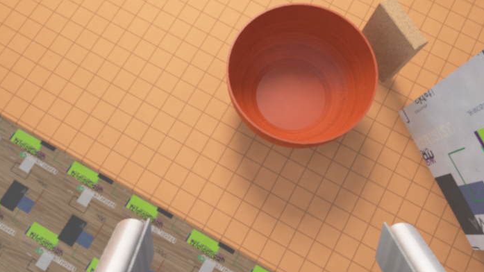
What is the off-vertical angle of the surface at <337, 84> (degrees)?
43
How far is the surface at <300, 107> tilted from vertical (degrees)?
90
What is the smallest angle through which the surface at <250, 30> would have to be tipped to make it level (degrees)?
85
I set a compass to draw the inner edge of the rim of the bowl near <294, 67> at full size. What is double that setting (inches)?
4.5
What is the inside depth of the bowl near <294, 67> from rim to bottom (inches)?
2.1
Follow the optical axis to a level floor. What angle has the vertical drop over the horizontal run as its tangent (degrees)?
74
